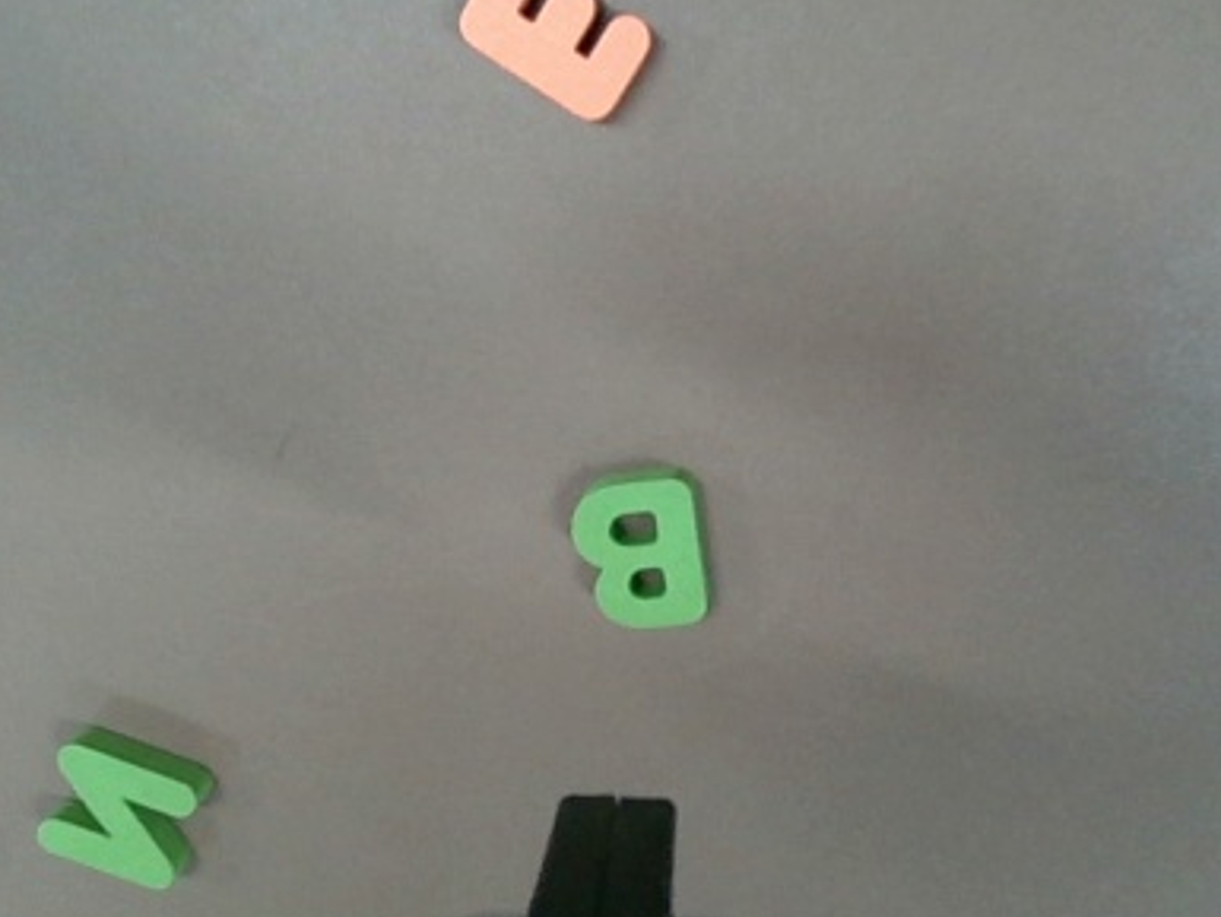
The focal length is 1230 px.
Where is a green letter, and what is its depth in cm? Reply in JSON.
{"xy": [635, 531], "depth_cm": 25.2}
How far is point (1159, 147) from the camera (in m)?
0.229
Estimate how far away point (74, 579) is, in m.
0.263
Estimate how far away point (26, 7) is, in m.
0.230
